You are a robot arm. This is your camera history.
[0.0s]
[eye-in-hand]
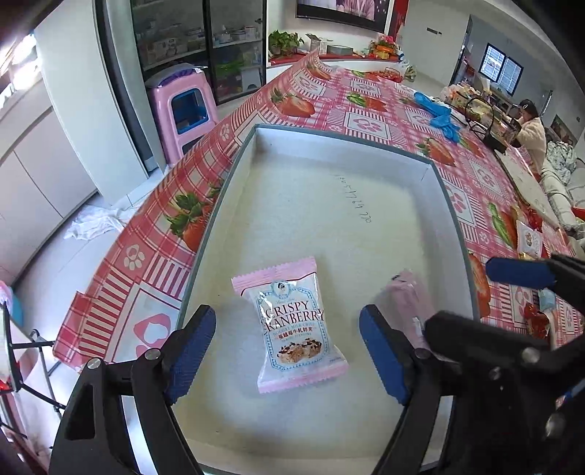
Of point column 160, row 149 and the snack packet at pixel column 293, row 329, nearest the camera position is the snack packet at pixel column 293, row 329.
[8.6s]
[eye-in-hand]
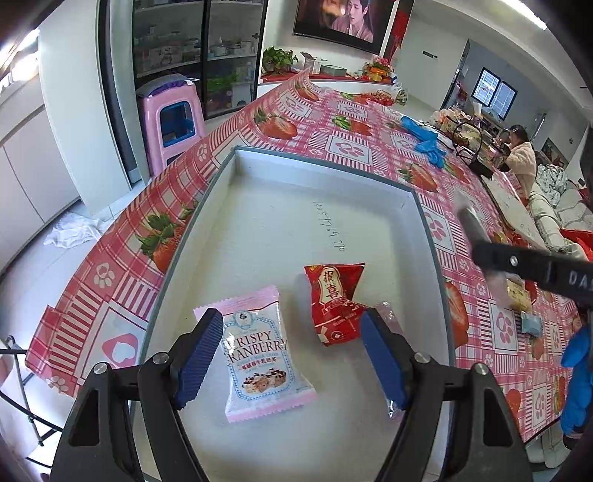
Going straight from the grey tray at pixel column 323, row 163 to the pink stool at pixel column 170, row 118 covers 1199 millimeters.
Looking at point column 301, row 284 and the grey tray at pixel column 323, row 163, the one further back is the grey tray at pixel column 323, row 163.
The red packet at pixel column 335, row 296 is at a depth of 150 millimeters.
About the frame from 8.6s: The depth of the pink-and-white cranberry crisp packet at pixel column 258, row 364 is 121 millimeters.
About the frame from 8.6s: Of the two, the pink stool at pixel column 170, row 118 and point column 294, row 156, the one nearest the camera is point column 294, row 156.
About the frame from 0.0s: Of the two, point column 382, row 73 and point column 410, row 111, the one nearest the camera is point column 410, row 111.
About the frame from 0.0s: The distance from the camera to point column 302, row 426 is 113 millimeters.
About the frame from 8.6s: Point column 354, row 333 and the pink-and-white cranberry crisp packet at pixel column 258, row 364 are 67 millimeters apart.
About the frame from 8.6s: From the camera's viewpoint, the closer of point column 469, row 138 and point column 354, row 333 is point column 354, row 333.
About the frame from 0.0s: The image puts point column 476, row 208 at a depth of 232 millimeters.
